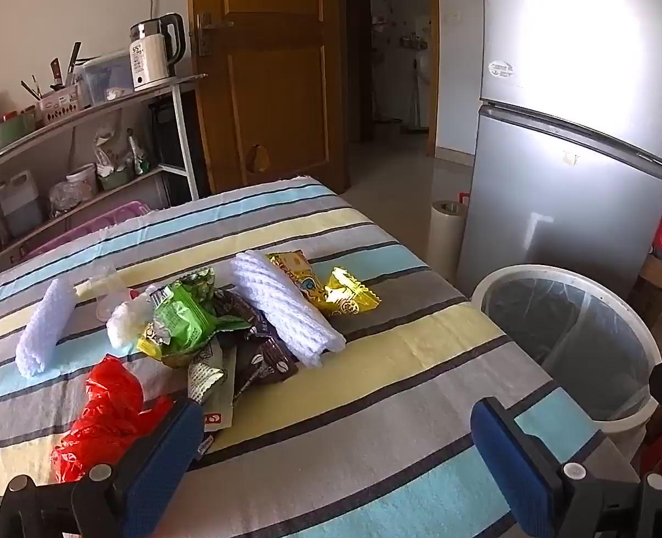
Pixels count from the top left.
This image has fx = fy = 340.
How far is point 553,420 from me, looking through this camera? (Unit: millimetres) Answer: 158
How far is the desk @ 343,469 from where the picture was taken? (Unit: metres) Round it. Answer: 0.15
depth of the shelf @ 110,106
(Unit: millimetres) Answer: 823
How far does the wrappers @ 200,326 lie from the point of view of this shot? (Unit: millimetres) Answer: 200
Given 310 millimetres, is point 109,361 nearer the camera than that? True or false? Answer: true
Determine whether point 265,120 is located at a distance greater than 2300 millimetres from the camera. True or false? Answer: false
